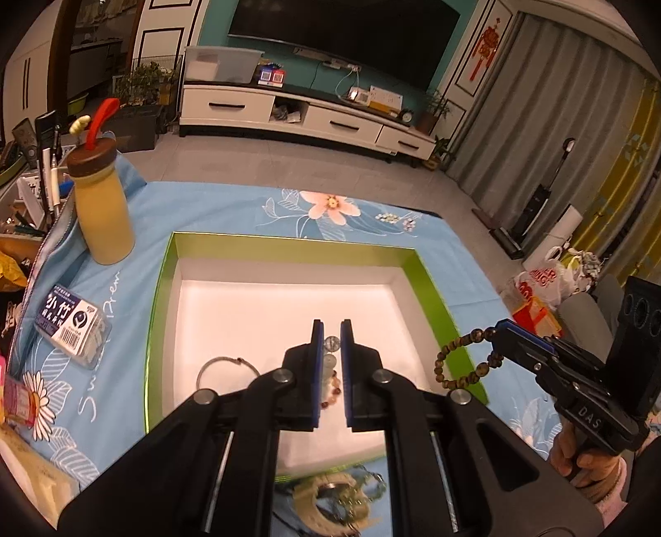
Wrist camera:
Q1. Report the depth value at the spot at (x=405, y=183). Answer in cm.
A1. I'd estimate 187.5 centimetres.

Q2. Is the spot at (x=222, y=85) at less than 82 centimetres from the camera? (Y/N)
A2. N

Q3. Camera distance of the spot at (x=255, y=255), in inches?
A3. Approximately 9.7 inches.

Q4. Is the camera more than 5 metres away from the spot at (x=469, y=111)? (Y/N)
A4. N

